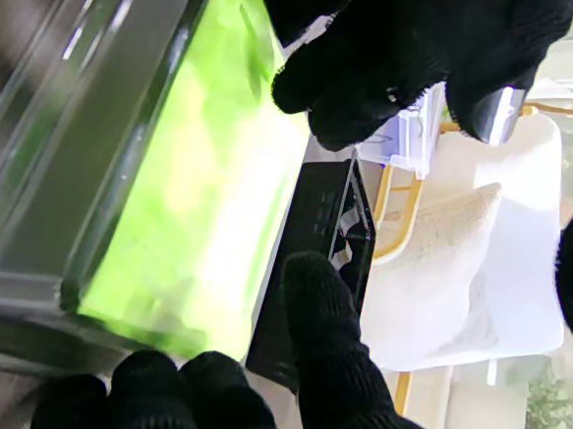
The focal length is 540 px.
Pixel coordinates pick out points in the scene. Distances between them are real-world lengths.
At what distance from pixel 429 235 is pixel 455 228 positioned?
0.097ft

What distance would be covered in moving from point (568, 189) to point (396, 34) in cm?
51.5

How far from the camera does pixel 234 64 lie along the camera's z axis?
0.556 ft

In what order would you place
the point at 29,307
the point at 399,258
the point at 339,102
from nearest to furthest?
the point at 29,307
the point at 339,102
the point at 399,258

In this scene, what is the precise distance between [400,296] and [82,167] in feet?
1.722

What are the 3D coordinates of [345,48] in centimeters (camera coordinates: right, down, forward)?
(2.0, -5.7, 18.1)

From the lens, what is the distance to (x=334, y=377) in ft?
0.372

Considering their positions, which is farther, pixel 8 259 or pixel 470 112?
pixel 470 112

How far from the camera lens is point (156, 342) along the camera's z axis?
5.33 inches

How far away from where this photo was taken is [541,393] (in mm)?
524

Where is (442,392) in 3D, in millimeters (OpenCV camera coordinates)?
(150, 170, 558)

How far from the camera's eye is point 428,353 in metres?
0.574

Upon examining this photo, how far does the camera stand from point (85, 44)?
0.137 metres

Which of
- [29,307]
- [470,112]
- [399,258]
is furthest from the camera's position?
[399,258]

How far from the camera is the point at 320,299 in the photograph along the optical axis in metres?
0.128

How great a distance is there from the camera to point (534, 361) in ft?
1.762

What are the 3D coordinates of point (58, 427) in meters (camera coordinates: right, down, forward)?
(-0.041, 0.038, 0.098)

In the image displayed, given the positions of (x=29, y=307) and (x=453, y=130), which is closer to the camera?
(x=29, y=307)

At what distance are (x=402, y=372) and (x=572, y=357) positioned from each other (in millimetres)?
154

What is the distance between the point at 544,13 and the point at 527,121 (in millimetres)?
591

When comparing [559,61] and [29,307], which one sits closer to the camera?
[29,307]

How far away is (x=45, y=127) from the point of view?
0.129 m

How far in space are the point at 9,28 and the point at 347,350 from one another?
0.106 meters
